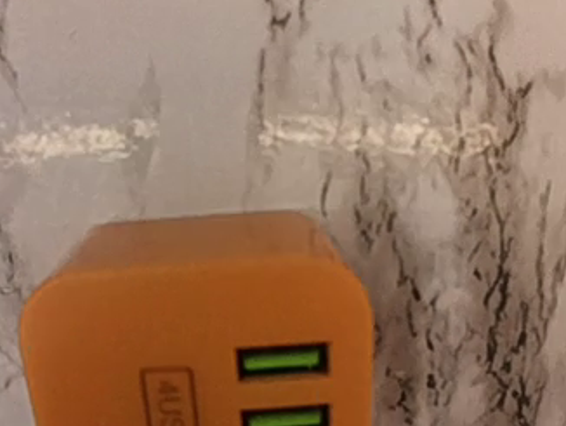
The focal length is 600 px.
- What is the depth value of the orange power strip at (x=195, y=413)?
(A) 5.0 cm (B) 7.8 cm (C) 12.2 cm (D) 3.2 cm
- (B)
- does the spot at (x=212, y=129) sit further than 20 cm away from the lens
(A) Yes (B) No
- (B)
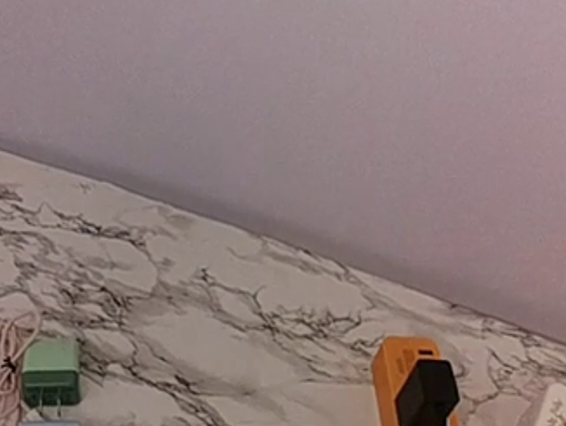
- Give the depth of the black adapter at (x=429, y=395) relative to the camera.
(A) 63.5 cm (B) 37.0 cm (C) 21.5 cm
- (B)
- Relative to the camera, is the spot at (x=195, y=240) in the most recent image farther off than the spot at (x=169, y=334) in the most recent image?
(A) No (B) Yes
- (B)
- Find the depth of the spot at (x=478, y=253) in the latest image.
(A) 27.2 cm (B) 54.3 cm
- (B)
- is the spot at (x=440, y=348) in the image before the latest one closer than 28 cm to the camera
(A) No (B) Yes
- (B)
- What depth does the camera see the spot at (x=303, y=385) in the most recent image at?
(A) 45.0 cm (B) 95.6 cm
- (A)
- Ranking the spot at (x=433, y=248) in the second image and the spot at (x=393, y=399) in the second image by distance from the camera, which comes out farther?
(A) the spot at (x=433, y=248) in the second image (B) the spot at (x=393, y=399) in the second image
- (A)
